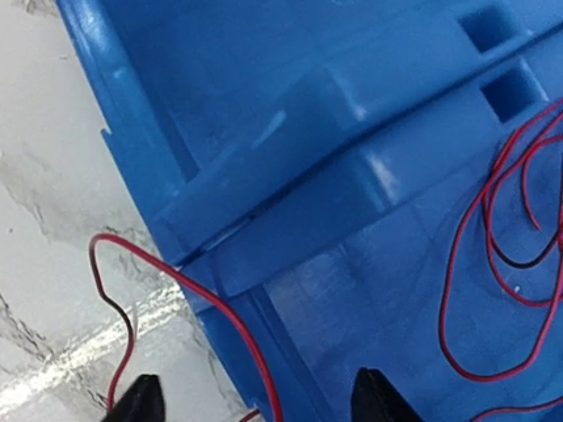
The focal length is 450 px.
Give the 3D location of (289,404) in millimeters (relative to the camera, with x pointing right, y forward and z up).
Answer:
(3, 112, -51)

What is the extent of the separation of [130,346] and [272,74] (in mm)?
120

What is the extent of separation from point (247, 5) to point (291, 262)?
0.455 feet

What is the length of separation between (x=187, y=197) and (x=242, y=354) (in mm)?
46

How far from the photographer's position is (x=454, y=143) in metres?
0.064

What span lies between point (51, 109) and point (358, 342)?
155 mm

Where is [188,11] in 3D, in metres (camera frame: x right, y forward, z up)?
(-0.039, 0.175, 0.084)

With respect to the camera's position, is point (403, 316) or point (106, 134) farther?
point (403, 316)

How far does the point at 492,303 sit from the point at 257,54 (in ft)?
0.469

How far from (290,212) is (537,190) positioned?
160 mm

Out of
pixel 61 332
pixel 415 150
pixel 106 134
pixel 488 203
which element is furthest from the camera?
pixel 488 203

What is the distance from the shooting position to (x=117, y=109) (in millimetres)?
112

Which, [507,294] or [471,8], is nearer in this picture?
[471,8]

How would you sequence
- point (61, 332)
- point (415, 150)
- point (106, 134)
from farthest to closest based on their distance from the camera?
point (61, 332) → point (106, 134) → point (415, 150)

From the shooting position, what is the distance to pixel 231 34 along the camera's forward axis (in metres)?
0.176

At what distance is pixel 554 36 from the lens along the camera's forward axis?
2.79 inches

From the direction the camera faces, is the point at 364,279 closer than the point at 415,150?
No

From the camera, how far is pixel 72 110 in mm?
170

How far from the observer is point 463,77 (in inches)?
2.48

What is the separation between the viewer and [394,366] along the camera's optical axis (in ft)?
0.550

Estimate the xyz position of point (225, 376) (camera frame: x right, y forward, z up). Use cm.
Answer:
(-2.0, 16.3, -6.3)

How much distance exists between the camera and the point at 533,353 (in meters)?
0.172

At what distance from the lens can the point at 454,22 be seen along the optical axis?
62mm
